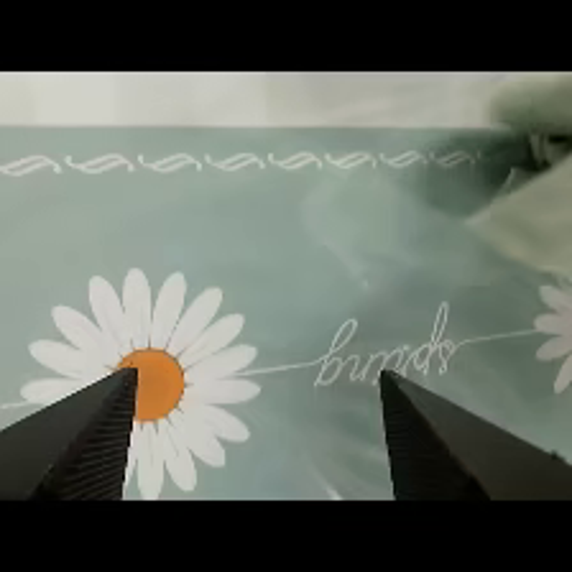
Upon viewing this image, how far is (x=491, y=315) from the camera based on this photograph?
15.36 inches

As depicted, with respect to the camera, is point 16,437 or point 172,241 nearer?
point 16,437

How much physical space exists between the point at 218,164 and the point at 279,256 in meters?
0.059

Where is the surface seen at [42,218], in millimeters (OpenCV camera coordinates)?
(-107, -37, 292)

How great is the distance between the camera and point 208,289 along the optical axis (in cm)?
32.2

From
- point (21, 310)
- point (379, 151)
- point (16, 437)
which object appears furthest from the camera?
point (379, 151)

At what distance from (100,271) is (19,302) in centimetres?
4.0

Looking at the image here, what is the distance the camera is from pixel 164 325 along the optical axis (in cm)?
31.4

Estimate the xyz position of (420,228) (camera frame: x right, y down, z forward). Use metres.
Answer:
(0.092, -0.040, 0.369)

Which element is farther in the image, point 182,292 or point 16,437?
point 182,292

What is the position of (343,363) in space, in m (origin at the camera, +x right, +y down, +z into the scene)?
(0.044, 0.039, 0.353)

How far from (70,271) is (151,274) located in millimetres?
40

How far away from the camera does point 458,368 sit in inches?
15.08

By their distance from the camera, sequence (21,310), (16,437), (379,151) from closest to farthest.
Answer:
1. (16,437)
2. (21,310)
3. (379,151)

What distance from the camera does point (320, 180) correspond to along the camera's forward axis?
0.344m

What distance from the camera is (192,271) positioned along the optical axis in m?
0.319

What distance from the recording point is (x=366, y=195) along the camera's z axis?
355 millimetres

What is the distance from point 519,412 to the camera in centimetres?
40.3

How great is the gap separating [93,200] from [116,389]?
0.690 feet

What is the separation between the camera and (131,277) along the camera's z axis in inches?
12.09

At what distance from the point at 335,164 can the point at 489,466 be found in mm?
283

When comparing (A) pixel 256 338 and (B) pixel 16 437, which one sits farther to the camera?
(A) pixel 256 338

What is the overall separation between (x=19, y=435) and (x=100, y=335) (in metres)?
0.220
